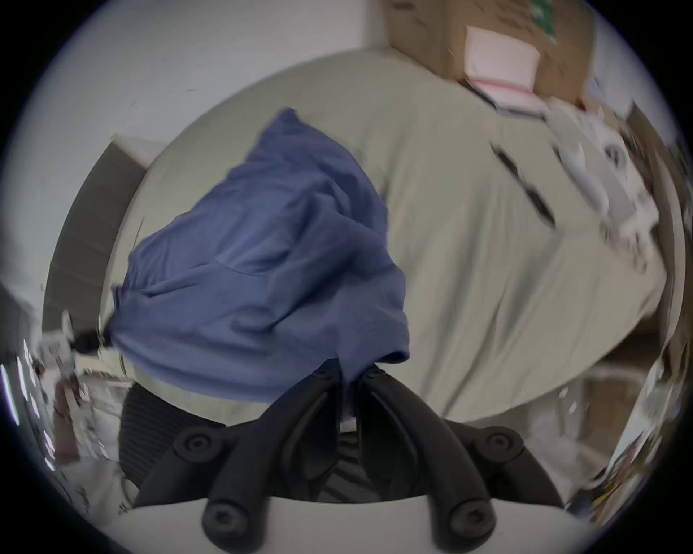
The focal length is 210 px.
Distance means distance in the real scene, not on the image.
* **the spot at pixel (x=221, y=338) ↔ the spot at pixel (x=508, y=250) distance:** 12.9 inches
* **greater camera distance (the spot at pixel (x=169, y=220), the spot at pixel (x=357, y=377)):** the spot at pixel (x=169, y=220)
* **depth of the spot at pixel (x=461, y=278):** 6.6 inches
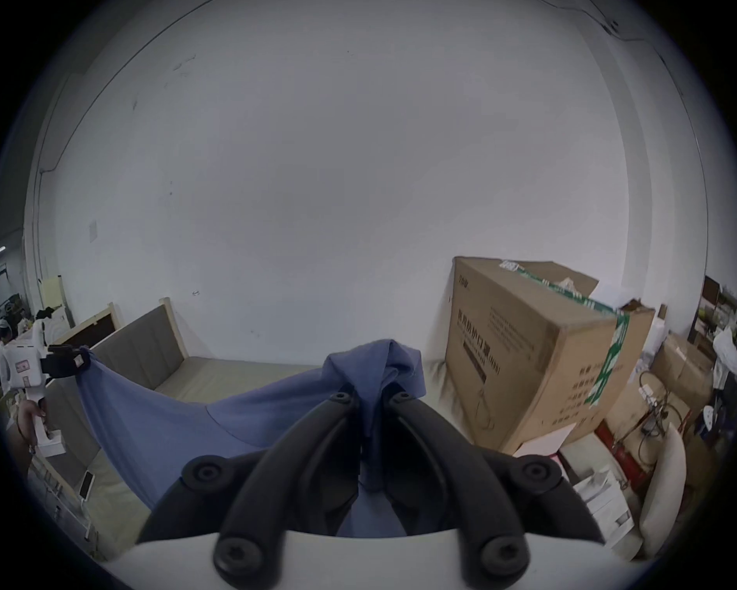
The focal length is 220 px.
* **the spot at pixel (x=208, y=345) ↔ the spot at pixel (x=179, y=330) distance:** 9.5 inches
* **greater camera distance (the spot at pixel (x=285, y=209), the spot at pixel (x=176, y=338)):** the spot at pixel (x=176, y=338)
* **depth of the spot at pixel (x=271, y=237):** 32.8 inches
